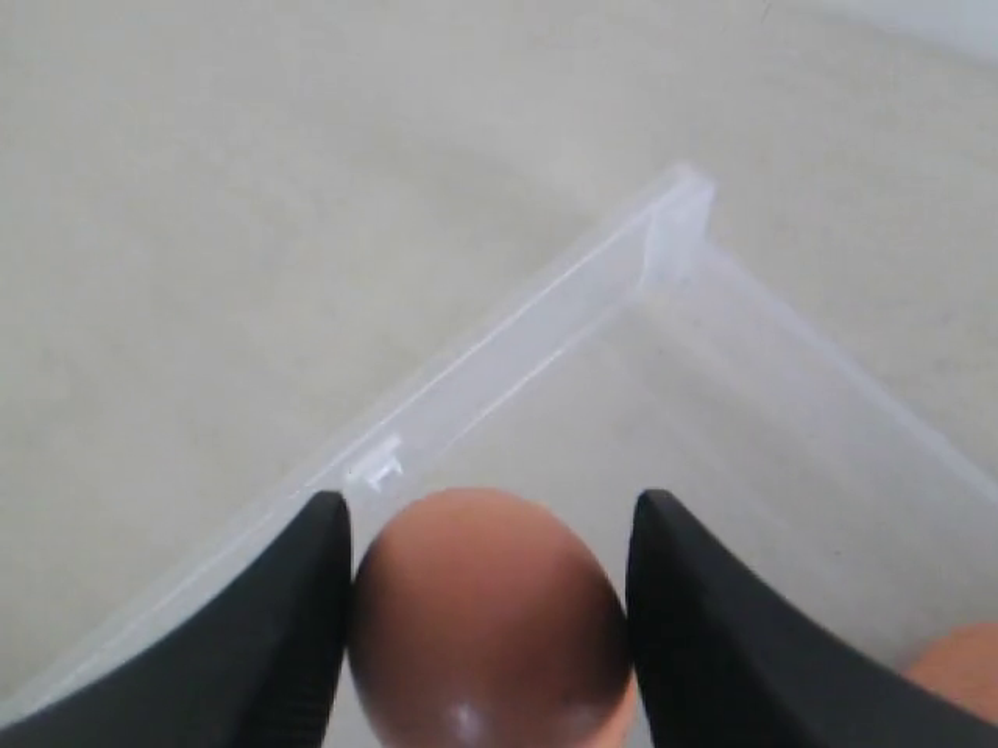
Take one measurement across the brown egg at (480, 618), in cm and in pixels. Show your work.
Physical size ~ 3.8 cm
Edges: (354, 618), (624, 618)
Apparent size = 624 - 354 = 270 px
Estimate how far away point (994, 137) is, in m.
0.392
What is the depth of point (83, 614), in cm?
35.3
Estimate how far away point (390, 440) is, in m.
0.369
